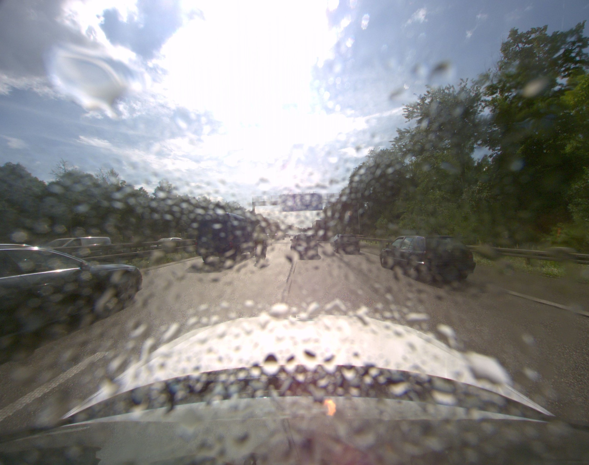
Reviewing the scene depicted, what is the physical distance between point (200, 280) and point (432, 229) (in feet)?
66.8

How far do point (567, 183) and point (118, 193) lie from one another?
71.1 m

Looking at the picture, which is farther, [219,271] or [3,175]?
[3,175]

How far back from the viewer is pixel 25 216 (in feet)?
156

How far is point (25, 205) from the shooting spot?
5049cm

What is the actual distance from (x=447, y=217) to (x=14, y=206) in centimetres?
7999

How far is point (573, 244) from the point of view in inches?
373

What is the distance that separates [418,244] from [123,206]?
65782mm

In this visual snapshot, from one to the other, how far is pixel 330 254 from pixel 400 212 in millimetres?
20477

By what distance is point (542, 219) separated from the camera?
12383 millimetres

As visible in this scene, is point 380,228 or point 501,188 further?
point 380,228

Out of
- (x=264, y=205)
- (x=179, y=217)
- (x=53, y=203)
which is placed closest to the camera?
(x=264, y=205)

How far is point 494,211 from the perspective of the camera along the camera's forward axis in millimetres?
16007

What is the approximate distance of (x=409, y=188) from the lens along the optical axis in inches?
1723

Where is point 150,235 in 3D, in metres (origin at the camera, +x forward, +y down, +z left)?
(63.80, 1.33, 42.73)

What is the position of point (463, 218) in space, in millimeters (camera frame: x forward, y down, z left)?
(18672, -1102, -13939)

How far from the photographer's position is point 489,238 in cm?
1357

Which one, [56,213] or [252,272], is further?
[56,213]

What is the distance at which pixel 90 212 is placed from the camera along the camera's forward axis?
60411 millimetres

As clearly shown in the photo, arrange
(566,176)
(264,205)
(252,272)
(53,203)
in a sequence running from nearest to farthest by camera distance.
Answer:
(252,272) → (566,176) → (264,205) → (53,203)

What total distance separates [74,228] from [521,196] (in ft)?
279

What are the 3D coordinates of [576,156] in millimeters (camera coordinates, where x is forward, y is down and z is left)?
(13551, -4524, -17070)

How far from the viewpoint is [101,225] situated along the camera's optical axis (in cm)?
6448
